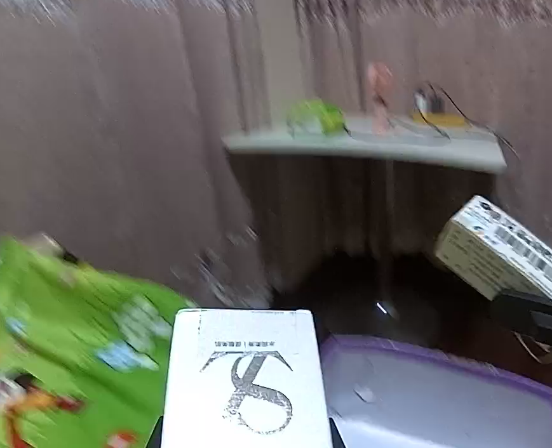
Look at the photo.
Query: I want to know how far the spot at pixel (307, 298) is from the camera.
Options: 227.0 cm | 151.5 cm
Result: 151.5 cm
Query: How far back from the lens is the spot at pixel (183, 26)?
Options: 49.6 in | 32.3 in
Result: 32.3 in
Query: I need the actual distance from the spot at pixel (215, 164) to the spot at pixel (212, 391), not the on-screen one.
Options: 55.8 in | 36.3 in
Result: 36.3 in
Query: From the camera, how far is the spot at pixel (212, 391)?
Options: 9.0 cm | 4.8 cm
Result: 9.0 cm
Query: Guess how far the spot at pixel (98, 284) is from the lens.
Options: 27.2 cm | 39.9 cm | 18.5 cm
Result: 39.9 cm
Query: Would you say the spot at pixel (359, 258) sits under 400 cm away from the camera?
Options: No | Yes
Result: Yes
